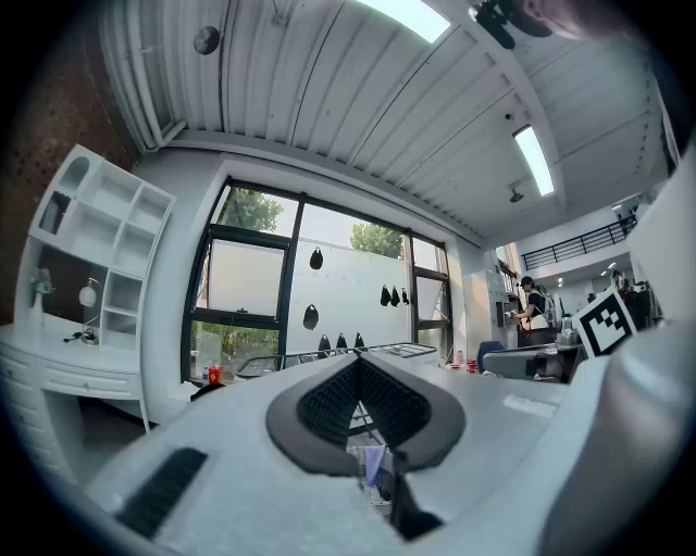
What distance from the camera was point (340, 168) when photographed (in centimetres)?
170.8

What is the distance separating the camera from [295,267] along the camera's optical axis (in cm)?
170.9

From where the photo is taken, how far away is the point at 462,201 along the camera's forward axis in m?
2.207

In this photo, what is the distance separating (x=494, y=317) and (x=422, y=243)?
1.712m

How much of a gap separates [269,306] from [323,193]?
1.442 m

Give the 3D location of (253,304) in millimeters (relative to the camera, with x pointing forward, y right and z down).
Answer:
(1497, -1005, 306)

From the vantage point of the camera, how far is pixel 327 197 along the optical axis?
1.933 meters

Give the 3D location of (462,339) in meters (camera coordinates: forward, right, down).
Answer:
(2.317, 1.789, 1.073)

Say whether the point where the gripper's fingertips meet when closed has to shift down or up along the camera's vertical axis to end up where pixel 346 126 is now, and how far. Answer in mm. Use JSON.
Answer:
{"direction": "up", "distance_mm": 1540}

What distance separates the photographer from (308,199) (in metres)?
1.902

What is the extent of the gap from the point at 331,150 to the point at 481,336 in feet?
10.632

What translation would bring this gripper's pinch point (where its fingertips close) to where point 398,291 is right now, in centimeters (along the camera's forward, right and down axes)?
(214.4, 62.0, 18.9)

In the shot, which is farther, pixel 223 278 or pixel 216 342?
pixel 223 278

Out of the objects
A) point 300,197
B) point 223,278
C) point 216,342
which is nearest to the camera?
point 216,342

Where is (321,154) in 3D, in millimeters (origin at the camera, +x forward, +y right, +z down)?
(1649, -376, -1394)

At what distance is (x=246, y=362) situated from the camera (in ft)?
2.935

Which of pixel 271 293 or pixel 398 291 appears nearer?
pixel 271 293

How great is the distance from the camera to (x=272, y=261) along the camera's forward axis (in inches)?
65.04

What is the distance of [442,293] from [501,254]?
394.6cm

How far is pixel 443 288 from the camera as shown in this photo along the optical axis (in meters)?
2.760

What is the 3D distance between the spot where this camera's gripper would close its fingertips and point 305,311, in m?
1.662

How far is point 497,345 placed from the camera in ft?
5.300

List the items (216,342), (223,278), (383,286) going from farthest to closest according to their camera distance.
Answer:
(383,286), (223,278), (216,342)

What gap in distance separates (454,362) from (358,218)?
268.6cm

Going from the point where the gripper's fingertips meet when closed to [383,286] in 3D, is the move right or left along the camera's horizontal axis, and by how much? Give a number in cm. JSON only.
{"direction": "right", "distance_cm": 38.7}

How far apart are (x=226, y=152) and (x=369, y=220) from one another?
6.398 ft

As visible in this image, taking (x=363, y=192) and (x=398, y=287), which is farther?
(x=398, y=287)
